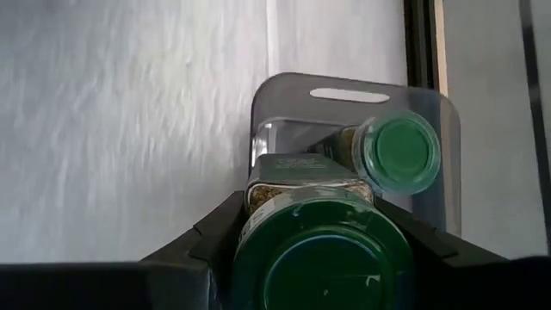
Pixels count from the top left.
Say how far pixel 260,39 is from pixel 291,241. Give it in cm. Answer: 22.2 cm.
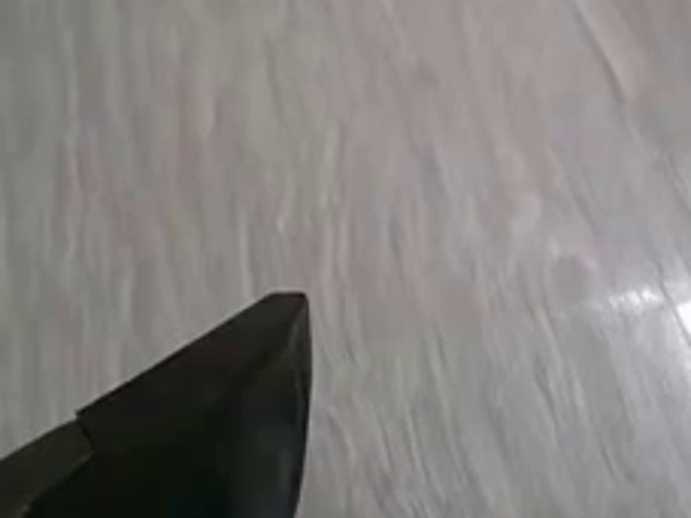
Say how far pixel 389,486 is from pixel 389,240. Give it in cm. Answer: 5.1 cm.
